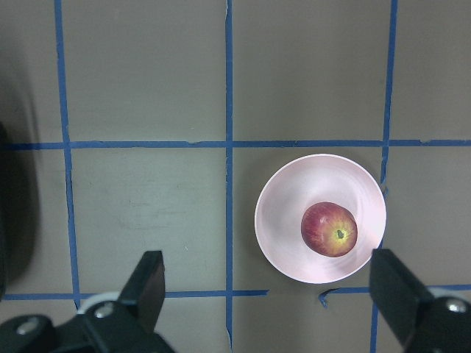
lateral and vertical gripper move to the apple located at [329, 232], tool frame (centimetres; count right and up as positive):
10.0, -10.0
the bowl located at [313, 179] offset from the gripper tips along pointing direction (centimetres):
36.3
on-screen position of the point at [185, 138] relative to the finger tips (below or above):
above
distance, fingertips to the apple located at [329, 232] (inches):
12.8
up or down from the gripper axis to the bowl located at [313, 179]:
down
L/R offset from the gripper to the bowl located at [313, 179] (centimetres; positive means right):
8.9
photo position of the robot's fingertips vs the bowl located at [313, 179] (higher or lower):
lower
